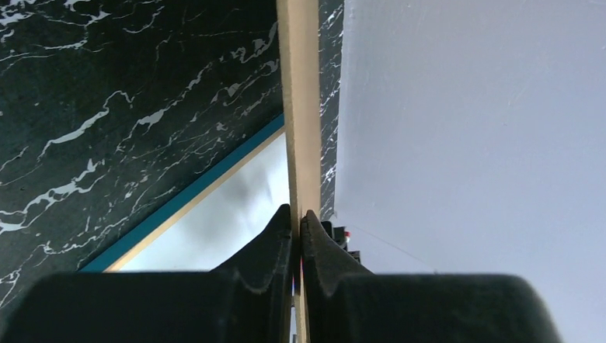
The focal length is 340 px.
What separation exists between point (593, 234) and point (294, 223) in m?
0.708

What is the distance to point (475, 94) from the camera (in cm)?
53.6

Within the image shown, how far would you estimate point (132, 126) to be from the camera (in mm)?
307

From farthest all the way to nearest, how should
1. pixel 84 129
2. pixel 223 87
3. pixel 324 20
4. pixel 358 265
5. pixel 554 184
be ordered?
pixel 554 184
pixel 324 20
pixel 223 87
pixel 84 129
pixel 358 265

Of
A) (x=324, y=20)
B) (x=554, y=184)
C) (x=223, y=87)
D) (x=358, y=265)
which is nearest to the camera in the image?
(x=358, y=265)

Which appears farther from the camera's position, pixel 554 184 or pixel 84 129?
pixel 554 184

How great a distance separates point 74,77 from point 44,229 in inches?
5.24

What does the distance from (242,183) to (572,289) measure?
73.0cm

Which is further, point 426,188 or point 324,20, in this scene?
point 426,188

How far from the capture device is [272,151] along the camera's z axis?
1.791ft

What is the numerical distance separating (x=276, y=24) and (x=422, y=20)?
233 mm

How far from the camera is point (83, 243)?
1.053 feet

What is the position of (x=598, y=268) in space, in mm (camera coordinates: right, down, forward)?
(562, 184, 629)

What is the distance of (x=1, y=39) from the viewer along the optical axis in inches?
7.99

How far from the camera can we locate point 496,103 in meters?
0.525

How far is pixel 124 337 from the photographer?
3.0 cm

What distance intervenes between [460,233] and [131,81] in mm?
774

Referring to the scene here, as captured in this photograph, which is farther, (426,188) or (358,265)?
(426,188)

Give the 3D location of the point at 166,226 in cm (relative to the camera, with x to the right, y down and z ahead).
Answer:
(-15.8, 6.4, 38.6)

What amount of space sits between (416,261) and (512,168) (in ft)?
1.641

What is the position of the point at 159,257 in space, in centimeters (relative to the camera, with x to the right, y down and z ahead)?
(-18.4, 11.0, 42.8)

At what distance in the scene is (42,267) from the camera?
0.295 m

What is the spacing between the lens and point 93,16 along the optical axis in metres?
0.239
